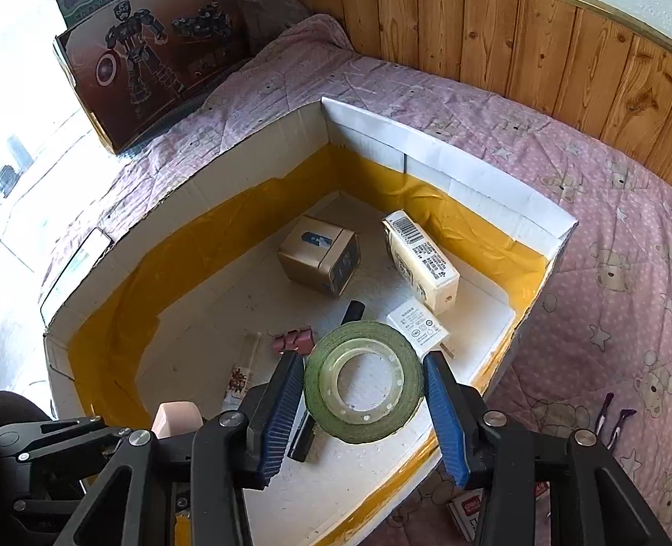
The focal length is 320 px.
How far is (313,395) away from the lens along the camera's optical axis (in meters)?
0.113

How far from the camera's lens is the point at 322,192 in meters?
0.317

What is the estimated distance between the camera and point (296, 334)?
0.252 m

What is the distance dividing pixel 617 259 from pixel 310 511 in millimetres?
379

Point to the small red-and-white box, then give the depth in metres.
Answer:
[464, 513], 0.154 metres

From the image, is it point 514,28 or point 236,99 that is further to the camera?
point 236,99

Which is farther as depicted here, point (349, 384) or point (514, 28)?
point (514, 28)

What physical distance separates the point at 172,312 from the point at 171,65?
0.620 m

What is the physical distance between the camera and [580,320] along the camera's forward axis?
22.1 cm

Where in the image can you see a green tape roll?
(362, 383)

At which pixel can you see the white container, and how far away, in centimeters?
[444,168], 19.4 centimeters

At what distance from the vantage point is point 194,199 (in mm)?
216

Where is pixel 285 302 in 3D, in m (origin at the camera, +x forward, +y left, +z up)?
(0.278, 0.045, -0.026)

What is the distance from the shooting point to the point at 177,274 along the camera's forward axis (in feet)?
0.789

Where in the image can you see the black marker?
(306, 421)

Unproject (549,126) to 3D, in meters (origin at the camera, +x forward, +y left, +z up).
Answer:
(0.367, -0.322, 0.229)

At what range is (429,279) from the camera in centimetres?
21.1

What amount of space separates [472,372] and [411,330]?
0.191 feet

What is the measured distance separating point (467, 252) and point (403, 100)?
1.056ft

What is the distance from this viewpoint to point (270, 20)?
0.569 m
